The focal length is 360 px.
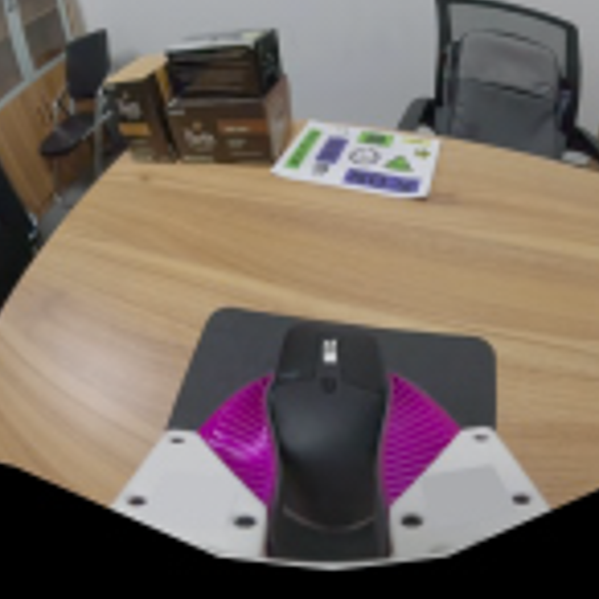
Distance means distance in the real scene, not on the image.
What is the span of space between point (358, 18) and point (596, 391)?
5.102 ft

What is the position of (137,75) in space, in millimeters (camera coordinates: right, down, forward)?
(-226, -283, 372)

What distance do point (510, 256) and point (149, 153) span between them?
51.3cm

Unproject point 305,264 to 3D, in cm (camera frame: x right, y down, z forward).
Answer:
(0.6, -3.5, 36.0)

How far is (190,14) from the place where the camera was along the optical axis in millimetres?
1311

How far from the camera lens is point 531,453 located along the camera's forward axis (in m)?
0.23

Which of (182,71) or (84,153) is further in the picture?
(84,153)

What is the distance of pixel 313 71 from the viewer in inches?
56.22

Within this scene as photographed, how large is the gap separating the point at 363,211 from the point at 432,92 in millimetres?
1328

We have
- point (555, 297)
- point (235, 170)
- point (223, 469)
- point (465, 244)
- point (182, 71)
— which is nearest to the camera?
point (223, 469)

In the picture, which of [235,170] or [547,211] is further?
[235,170]

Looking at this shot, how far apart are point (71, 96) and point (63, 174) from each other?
514 millimetres

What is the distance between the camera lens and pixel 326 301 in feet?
1.09

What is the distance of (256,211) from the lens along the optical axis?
41.2 cm

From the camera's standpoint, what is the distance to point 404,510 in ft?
0.24

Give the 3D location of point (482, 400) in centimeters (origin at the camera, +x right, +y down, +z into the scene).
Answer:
(14.4, 8.7, 25.8)

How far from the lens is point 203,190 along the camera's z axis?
447 mm

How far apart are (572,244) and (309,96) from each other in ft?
5.12

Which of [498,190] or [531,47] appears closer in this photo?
[498,190]

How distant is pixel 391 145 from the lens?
17.88 inches

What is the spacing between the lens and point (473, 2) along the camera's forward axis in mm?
594

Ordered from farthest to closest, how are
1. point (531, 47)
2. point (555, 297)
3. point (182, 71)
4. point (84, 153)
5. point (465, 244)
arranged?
point (84, 153)
point (531, 47)
point (182, 71)
point (465, 244)
point (555, 297)

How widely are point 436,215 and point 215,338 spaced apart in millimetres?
269
